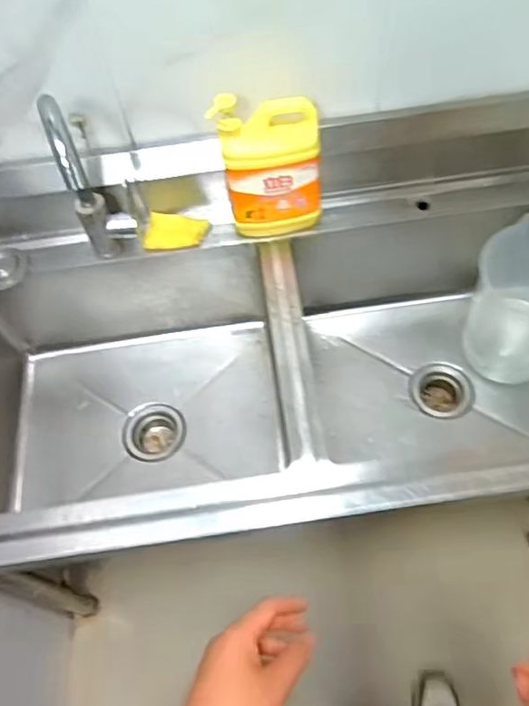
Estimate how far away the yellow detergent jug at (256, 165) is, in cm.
87.3
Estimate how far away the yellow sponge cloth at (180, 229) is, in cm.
97.2
